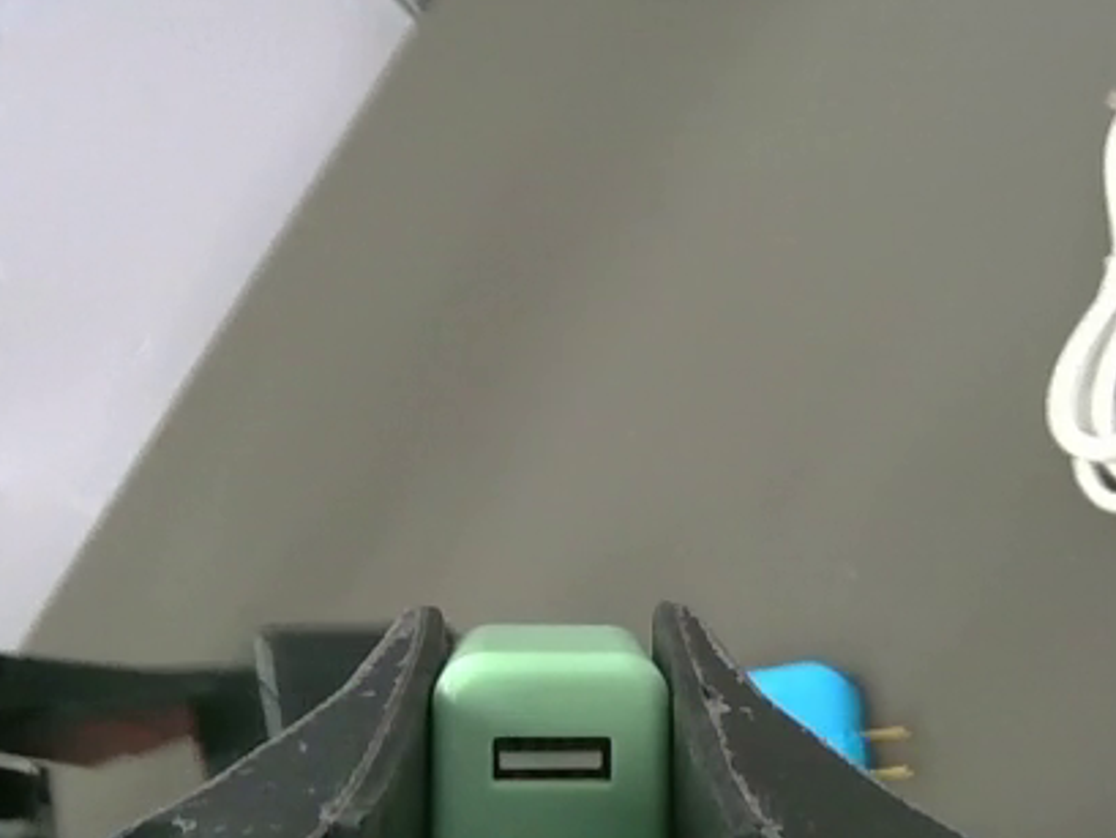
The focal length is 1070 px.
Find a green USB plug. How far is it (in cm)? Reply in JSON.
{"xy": [552, 713], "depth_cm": 10.2}
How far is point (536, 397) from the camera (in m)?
0.519
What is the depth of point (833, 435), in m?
0.415
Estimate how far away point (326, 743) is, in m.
0.093
